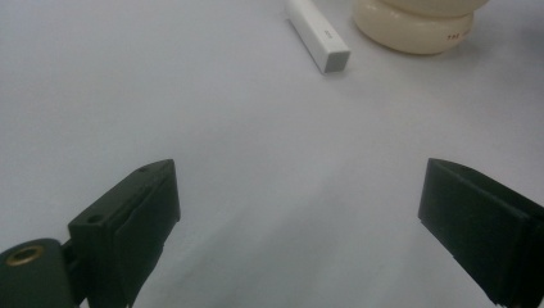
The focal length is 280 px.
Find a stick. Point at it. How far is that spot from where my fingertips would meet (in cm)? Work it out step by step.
Where the fingertips would meet: at (295, 172), depth ≈ 11.4 cm
Stick: at (318, 35), depth ≈ 20.7 cm
Forward = object depth - fingertip depth = 20.7 - 11.4 = 9.3 cm
Right of the fingertips ≈ 2.5 cm
Down from the fingertips ≈ -9.6 cm
Total distance = √(forward² + right² + down²) = √(9.3² + 2.5² + (-9.6)²) = 13.6 cm
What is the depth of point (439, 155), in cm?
16.9
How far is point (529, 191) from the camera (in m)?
0.157
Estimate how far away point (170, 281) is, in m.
0.114
